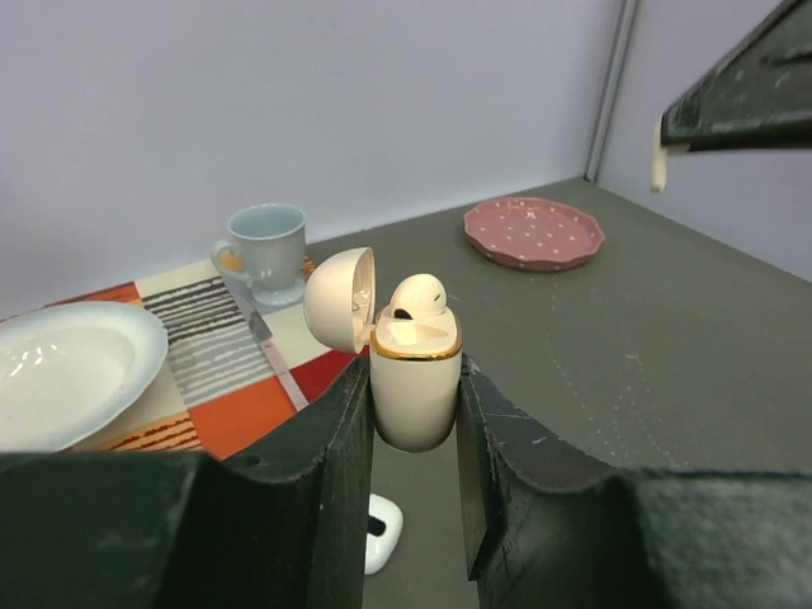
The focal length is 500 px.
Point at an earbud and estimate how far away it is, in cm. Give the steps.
Location: (419, 298)
Endpoints: (392, 296), (445, 296)
Size in the image = 445 - 392 = 53 px
Real size ≈ 1.5 cm
Distance = focal length × real size / size in the image = 500 × 1.5 / 53 = 14.2 cm
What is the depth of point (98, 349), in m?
0.480
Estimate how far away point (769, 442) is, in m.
0.428
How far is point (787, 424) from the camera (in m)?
0.446
